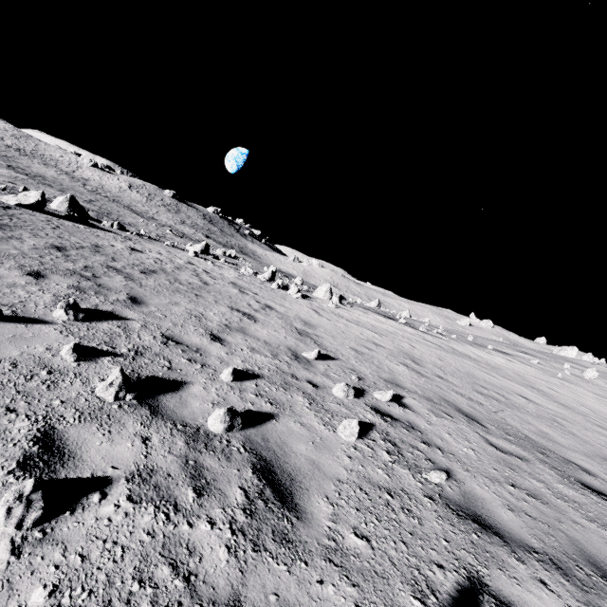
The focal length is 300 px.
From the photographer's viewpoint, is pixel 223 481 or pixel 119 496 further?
pixel 223 481

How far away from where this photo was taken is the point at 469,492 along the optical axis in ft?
13.3

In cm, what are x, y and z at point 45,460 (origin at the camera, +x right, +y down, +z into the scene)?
(-204, 124, 240)

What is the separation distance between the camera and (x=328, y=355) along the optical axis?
8172mm

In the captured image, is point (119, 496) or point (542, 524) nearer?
point (119, 496)

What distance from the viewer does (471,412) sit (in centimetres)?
753

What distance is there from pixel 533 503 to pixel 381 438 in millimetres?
2259

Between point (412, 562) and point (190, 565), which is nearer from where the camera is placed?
point (190, 565)

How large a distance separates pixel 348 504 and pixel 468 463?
2.85 meters

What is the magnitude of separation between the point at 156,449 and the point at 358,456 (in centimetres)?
245

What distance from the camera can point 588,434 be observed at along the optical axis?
9070 millimetres

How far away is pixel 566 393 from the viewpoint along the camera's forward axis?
44.9 ft

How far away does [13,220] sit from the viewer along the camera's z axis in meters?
11.7

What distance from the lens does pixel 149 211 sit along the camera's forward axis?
6331 centimetres

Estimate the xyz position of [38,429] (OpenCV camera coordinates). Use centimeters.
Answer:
(-233, 110, 267)

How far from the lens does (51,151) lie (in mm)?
76438

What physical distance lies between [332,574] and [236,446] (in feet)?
4.90

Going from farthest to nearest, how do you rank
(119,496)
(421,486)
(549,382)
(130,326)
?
(549,382), (130,326), (421,486), (119,496)

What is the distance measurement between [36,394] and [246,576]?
2690 millimetres

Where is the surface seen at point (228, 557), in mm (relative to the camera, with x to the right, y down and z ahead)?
(-537, 1806, 2160)

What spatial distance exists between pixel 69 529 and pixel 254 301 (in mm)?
10456

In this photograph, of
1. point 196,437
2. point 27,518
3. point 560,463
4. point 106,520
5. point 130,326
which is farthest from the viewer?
point 560,463

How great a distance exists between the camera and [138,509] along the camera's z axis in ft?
7.46
